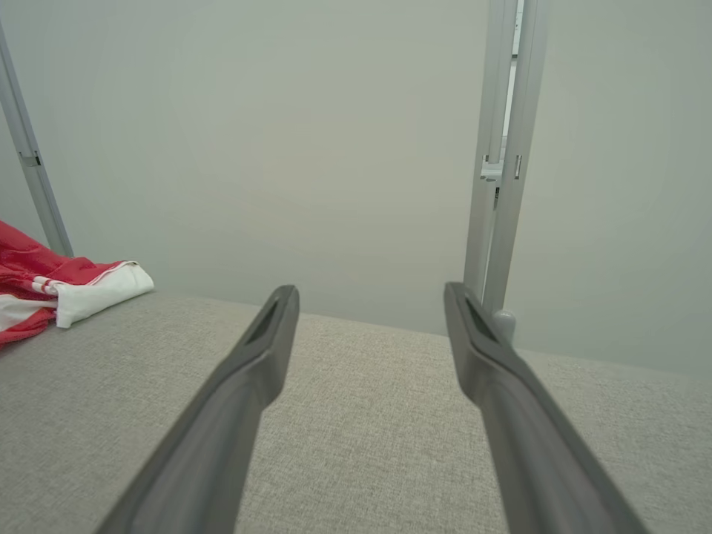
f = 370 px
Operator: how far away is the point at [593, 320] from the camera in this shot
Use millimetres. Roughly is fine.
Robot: 596 mm
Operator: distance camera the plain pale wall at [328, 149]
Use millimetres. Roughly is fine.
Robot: 619 mm
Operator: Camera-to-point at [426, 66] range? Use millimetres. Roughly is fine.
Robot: 527 mm
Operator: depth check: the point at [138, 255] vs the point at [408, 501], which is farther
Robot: the point at [138, 255]
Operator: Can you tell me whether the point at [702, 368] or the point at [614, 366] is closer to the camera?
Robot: the point at [614, 366]
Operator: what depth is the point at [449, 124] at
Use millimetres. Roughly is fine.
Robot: 547 mm
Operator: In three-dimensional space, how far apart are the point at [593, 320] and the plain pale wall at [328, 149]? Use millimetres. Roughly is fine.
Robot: 526 mm
